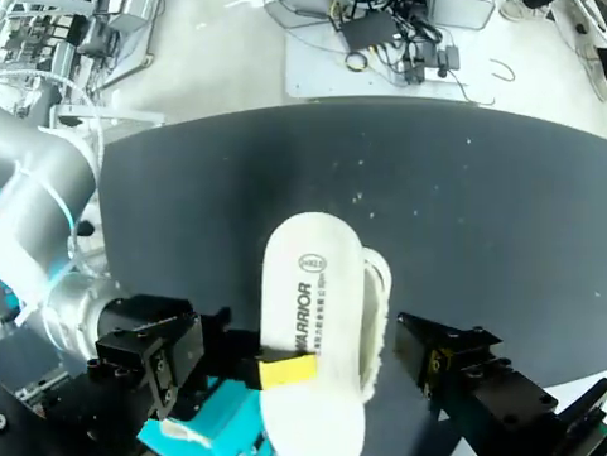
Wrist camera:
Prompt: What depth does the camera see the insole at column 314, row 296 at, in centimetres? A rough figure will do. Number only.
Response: 17

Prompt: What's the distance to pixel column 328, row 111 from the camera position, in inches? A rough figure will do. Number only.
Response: 11

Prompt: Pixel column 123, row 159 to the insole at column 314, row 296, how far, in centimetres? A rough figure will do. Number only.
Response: 47

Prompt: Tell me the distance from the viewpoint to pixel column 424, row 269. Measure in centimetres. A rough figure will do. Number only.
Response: 28

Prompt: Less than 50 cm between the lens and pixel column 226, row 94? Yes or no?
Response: No

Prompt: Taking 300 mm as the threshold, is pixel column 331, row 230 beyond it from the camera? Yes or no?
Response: No

